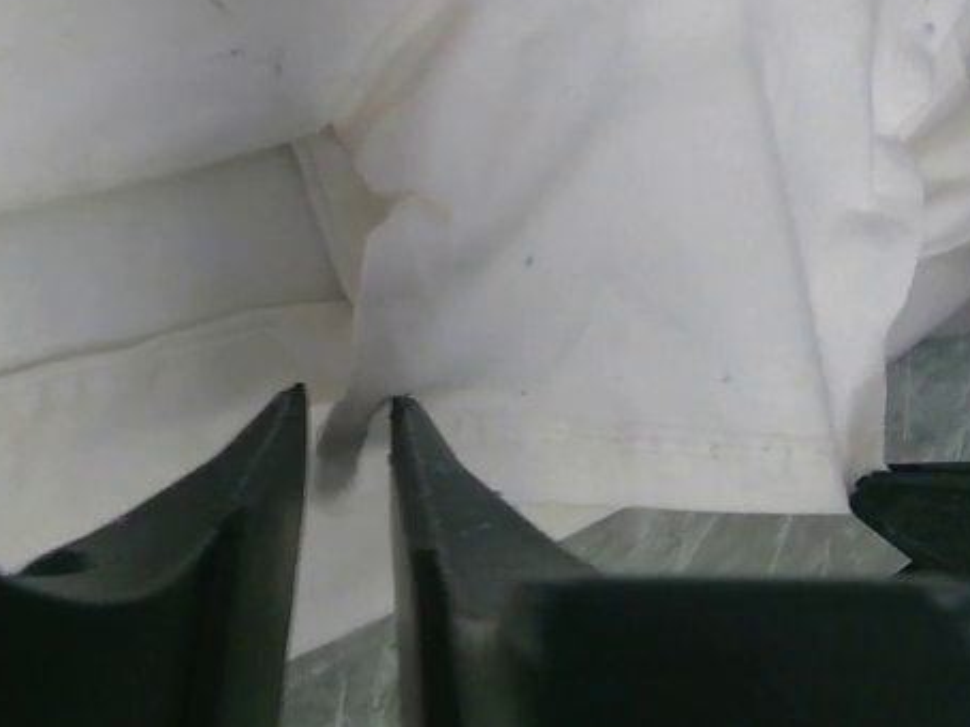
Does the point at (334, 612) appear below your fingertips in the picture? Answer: Yes.
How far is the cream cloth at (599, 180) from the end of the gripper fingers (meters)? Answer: Estimated at 0.076m.
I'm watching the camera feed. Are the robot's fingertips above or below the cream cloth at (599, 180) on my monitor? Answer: In the frame, the robot's fingertips are below the cream cloth at (599, 180).
